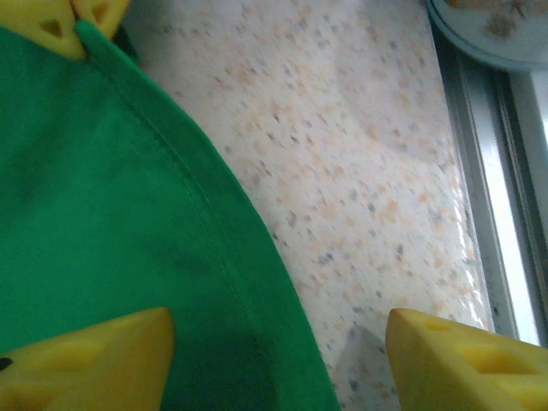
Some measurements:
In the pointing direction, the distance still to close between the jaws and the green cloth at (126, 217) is 4.2 centimetres.
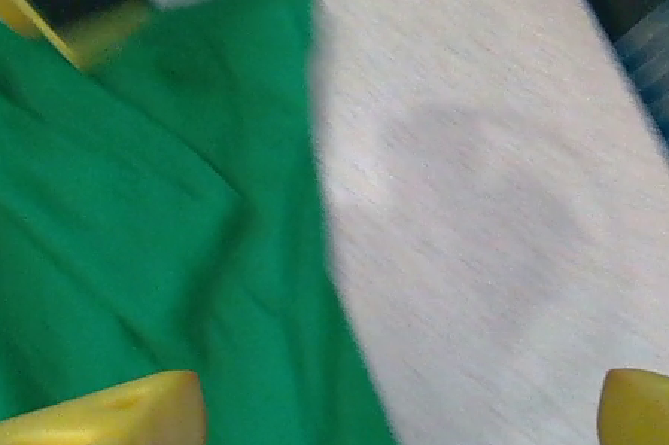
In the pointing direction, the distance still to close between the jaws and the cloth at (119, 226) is 17.0 centimetres.
